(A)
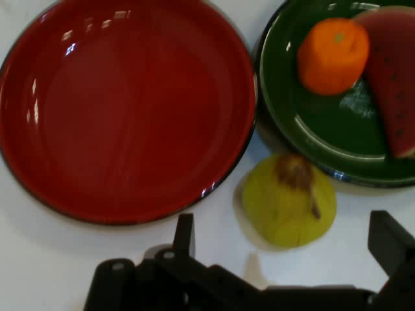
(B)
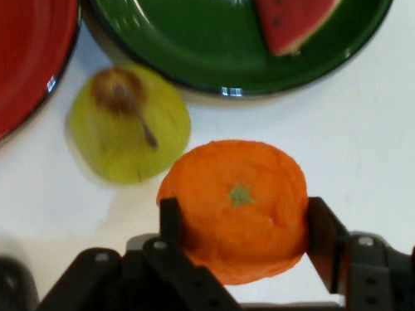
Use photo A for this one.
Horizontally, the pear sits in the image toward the right.
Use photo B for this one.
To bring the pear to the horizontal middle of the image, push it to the right.
